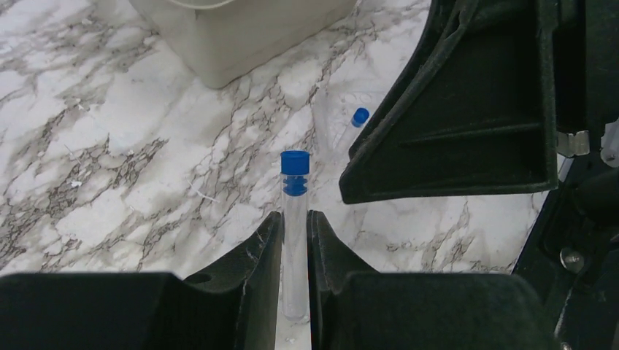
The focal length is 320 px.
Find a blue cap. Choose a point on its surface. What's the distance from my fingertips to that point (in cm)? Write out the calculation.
Where the fingertips would meet: at (296, 218), depth: about 14.9 cm
Blue cap: at (295, 158), depth: about 13.4 cm
Ahead = object depth - fingertip depth = 13.4 - 14.9 = -1.5 cm
Right of the fingertips: about 0.0 cm
Down from the fingertips: about -2.7 cm
Total distance = sqrt(ahead^2 + right^2 + down^2) = sqrt((-1.5)^2 + 0.0^2 + (-2.7)^2) = 3.1 cm
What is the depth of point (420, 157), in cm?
13.1
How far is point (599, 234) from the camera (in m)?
0.38
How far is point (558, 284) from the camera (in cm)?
34.8
